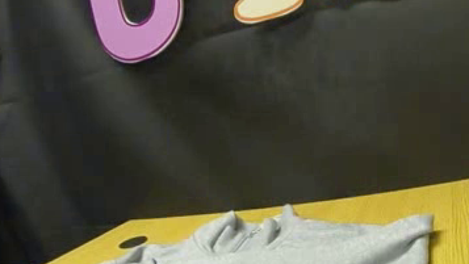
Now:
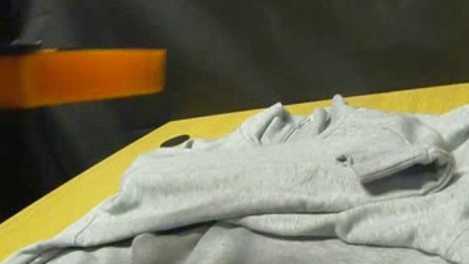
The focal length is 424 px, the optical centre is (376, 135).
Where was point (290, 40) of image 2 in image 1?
[243, 144]
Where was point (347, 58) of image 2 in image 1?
[297, 163]
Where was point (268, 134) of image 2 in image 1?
[221, 242]
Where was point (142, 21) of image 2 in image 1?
[103, 120]
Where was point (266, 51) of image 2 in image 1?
[220, 155]
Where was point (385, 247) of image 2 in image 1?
out of view
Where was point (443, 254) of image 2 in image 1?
out of view
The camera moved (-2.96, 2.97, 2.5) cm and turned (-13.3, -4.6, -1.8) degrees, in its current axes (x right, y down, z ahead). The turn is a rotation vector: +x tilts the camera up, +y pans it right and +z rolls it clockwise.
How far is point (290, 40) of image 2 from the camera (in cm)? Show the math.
In image 1: (243, 144)
Lens distortion: too large to triangulate
Depth ≈ 72.5 cm
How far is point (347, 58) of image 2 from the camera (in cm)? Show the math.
In image 1: (297, 163)
Lens distortion: too large to triangulate
Depth ≈ 72.0 cm
